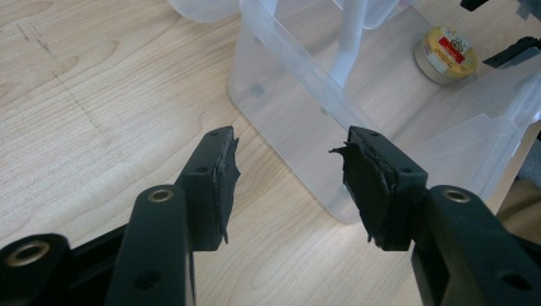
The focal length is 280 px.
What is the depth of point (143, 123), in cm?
21.6
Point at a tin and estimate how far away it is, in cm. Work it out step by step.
Pixel: (444, 54)
Edges: (424, 36), (465, 77)
Apparent span = √((465 − 424)² + (77 − 36)²) = 58 px
Physical span ≈ 6.5 cm
Distance from the camera = focal length × physical span ÷ apparent span = 280 × 6.5 ÷ 58 = 31.4 cm
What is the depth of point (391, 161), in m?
0.09
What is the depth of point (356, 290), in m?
0.22
